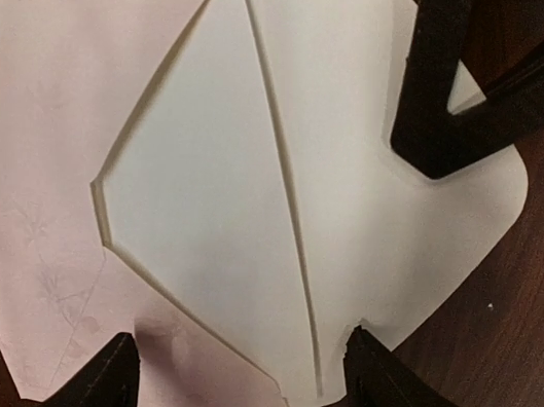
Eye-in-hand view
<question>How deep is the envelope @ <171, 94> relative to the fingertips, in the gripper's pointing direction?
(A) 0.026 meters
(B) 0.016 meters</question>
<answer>(A) 0.026 meters</answer>
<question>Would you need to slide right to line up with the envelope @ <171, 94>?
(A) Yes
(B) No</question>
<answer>(B) No</answer>
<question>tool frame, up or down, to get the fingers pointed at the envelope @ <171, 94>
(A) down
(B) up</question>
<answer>(B) up</answer>
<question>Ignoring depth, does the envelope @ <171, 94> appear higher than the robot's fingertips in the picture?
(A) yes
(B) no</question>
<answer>(A) yes</answer>
